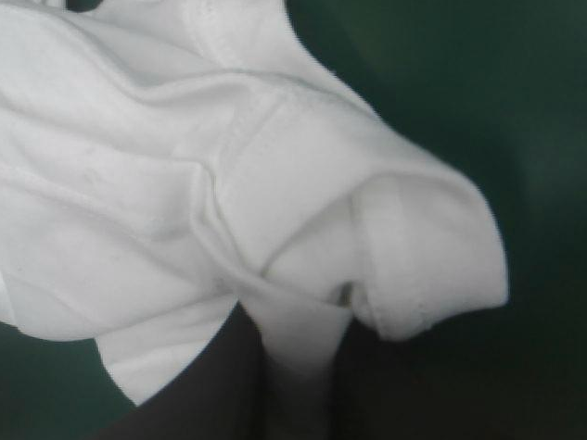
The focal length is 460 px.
Is the spot at column 516, row 30 or is the spot at column 369, row 331 the farther one from the camera? Format: JSON Answer: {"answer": "spot at column 369, row 331"}
What's the straight distance from the spot at column 438, row 269 over to the spot at column 543, row 139, in millimeters? Format: JSON Answer: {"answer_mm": 30}
How far does the camera sit from the spot at column 568, row 21, in millimeters? Format: JSON Answer: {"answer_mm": 69}
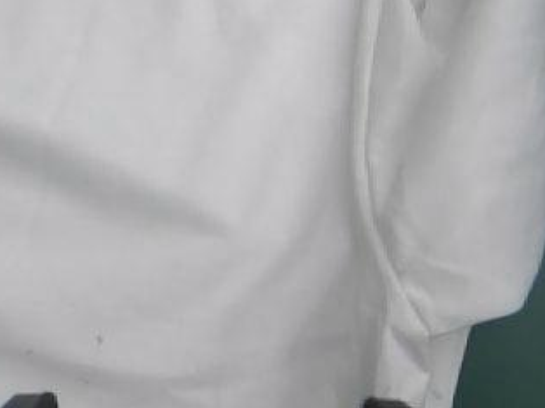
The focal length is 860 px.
What's the straight distance from the spot at column 401, row 23 over to the spot at column 531, row 131, in millimeters? Format: JSON Answer: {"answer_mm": 59}
How far does the camera sit from the spot at column 273, row 219, in millimeters? Format: JSON Answer: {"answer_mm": 291}
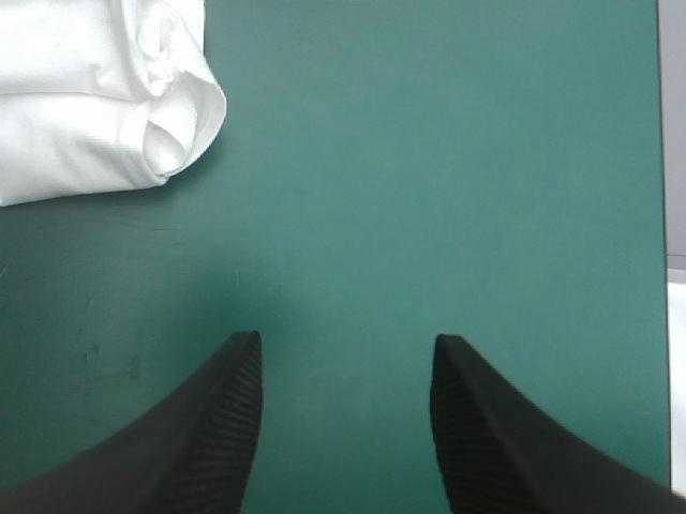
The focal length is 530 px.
What's the straight distance from the spot at column 80, row 450 over to the spot at column 212, row 150, in millimeters? Format: JSON Answer: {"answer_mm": 165}
How far does the camera sit from the spot at column 47, row 150, in millimeters? Format: JSON Answer: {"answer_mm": 247}
